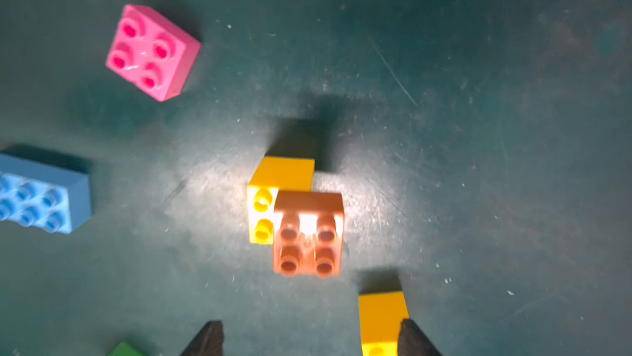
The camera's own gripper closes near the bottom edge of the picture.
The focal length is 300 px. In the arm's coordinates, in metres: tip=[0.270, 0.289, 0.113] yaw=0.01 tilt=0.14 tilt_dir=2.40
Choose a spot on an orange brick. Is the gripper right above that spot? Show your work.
Orange brick: pixel (308, 213)
Going straight down, the gripper lands at: (312, 250)
Gap right in the image ≈ -0.003 m
Gap up in the image ≈ 0.017 m
Image right, in the arm's axes = (cos(yaw), sin(yaw)) = (cos(0.01), sin(0.01)) = (1.000, 0.010)
Image up, in the arm's axes = (-sin(yaw), cos(yaw)) = (-0.010, 1.000)
Move = gap right × image right + gap up × image up = -0.003 × (1.000, 0.010) + 0.017 × (-0.010, 1.000) = (-0.003, 0.017) m
Target = tip + move = (0.270, 0.289) + (-0.003, 0.017) = (0.267, 0.306) m
Distance to move = √((-0.003)² + 0.017²) = 0.017 m
Lined up (within 0.02 m)? 0.017 < 0.02, so yes
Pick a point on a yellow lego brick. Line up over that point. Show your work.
Yellow lego brick: pixel (382, 308)
Going straight down, the gripper lands at: (312, 250)
Gap right in the image ≈ 0.045 m
Gap up in the image ≈ -0.074 m
Image right, in the arm's axes = (cos(yaw), sin(yaw)) = (cos(0.01), sin(0.01)) = (1.000, 0.010)
Image up, in the arm's axes = (-sin(yaw), cos(yaw)) = (-0.010, 1.000)
Move = gap right × image right + gap up × image up = 0.045 × (1.000, 0.010) + (-0.074) × (-0.010, 1.000) = (0.046, -0.074) m
Target = tip + move = (0.270, 0.289) + (0.046, -0.074) = (0.316, 0.215) m
Distance to move = √(0.046² + (-0.074)²) = 0.087 m
Lined up before moving (within 0.02 m)? 0.087 ≥ 0.02, so no
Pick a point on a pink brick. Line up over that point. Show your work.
Pink brick: pixel (153, 50)
Going straight down, the gripper lands at: (312, 250)
Gap right in the image ≈ -0.082 m
Gap up in the image ≈ 0.079 m
Image right, in the arm's axes = (cos(yaw), sin(yaw)) = (cos(0.01), sin(0.01)) = (1.000, 0.010)
Image up, in the arm's axes = (-sin(yaw), cos(yaw)) = (-0.010, 1.000)
Move = gap right × image right + gap up × image up = -0.082 × (1.000, 0.010) + 0.079 × (-0.010, 1.000) = (-0.083, 0.078) m
Target = tip + move = (0.270, 0.289) + (-0.083, 0.078) = (0.187, 0.367) m
Distance to move = √((-0.083)² + 0.078²) = 0.114 m
Lined up before moving (within 0.02 m)? 0.114 ≥ 0.02, so no
